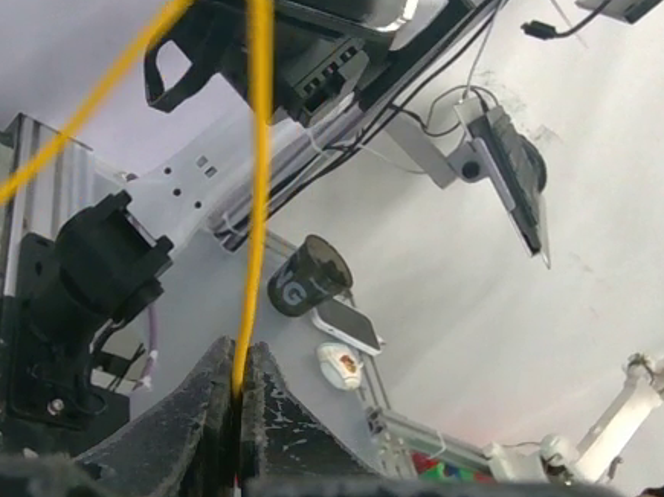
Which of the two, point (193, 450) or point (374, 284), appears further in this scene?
point (374, 284)

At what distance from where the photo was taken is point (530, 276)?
5.349 ft

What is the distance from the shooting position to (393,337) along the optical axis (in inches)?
64.19

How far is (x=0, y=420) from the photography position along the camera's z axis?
464mm

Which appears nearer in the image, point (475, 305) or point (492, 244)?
point (492, 244)

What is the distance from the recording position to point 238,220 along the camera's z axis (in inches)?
34.78

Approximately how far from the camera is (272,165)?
2.771 ft

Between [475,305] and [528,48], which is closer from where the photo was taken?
[528,48]

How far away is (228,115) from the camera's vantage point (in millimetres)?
511

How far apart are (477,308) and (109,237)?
1296 millimetres

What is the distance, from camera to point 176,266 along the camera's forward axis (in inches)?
30.19

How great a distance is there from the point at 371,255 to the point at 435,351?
1.677ft

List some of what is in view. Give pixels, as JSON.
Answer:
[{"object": "yellow cable", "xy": [261, 133]}]

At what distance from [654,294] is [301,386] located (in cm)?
142.7

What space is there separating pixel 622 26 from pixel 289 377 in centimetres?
79.7

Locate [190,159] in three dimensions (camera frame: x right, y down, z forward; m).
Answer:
(-0.107, -0.067, 0.493)

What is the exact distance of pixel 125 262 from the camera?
1.570 ft

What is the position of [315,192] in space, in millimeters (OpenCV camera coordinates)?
(-31, -97, 1160)
